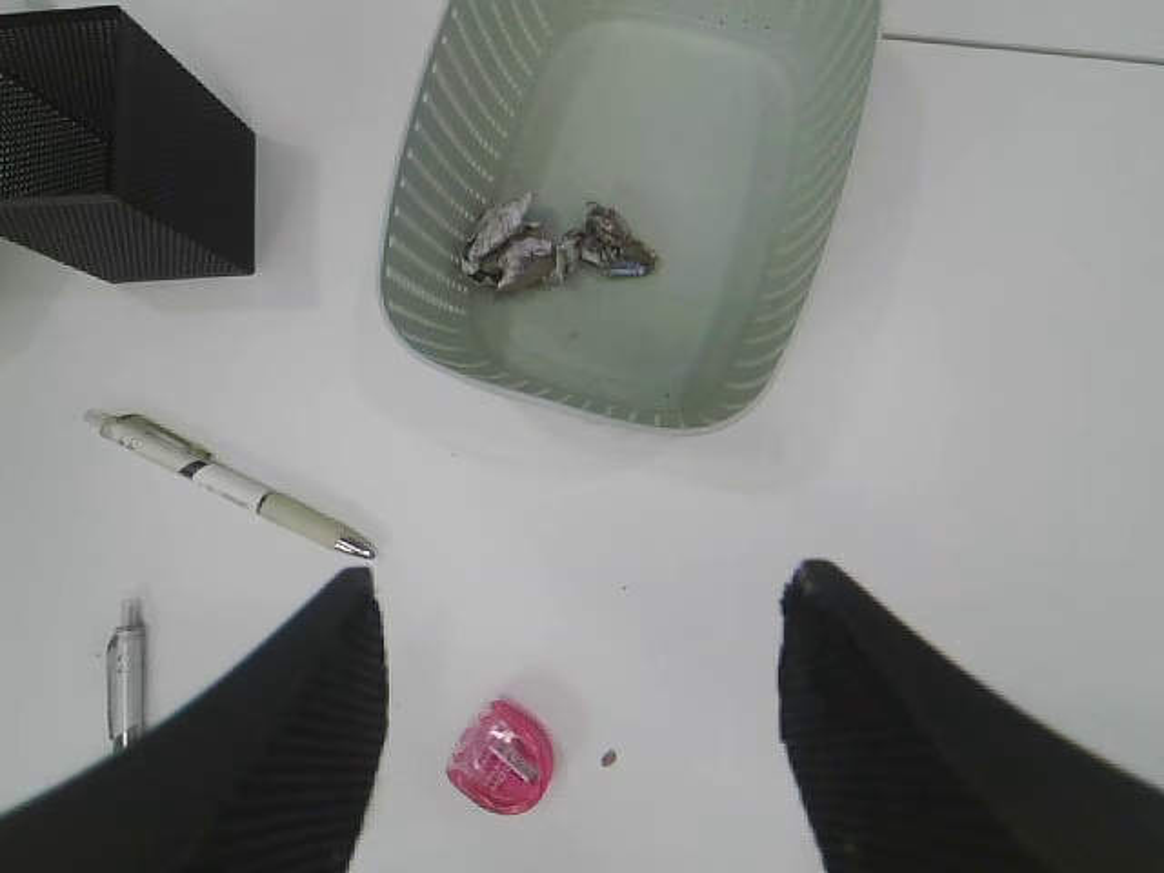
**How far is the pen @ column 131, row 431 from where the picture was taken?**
About 40.6 centimeters.

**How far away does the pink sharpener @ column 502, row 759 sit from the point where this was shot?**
About 36.7 centimeters.

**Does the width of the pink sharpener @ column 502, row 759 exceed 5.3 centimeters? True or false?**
False.

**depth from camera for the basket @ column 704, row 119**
About 41.0 centimeters.

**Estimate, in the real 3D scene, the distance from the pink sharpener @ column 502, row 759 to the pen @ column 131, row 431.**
About 22.0 centimeters.

